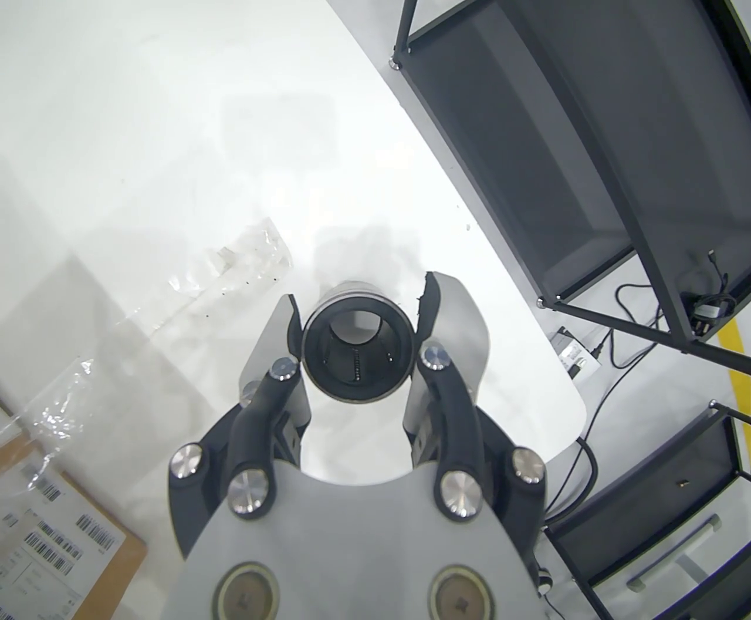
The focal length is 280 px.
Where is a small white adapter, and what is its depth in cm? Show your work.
Position in the image: (577, 355)
Edges: (553, 336), (590, 375)
Size in the image = √((590 − 553)² + (375 − 336)²) = 54 px
Real size ≈ 14.9 cm
Distance from the camera = focal length × real size ÷ size in the image = 280 × 14.9 ÷ 54 = 77.3 cm
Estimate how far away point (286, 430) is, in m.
0.080
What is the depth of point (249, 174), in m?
0.176
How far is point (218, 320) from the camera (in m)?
0.193
